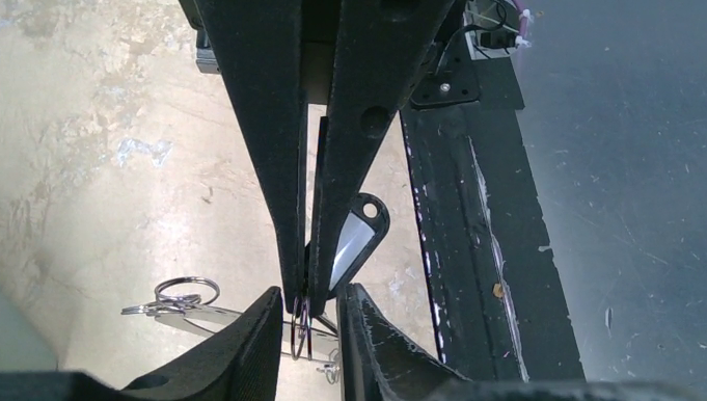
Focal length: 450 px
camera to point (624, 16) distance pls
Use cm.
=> Its depth is about 49.9 cm.
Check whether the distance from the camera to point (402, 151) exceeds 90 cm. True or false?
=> False
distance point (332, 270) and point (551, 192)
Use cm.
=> Looks like 32.8 cm.
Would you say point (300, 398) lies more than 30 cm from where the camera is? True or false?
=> True
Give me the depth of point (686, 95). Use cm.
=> 45.7 cm, roughly.
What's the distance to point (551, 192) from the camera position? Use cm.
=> Looks like 41.8 cm.
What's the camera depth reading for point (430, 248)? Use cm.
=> Its depth is about 40.4 cm.
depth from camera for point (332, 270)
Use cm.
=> Its depth is about 15.2 cm.
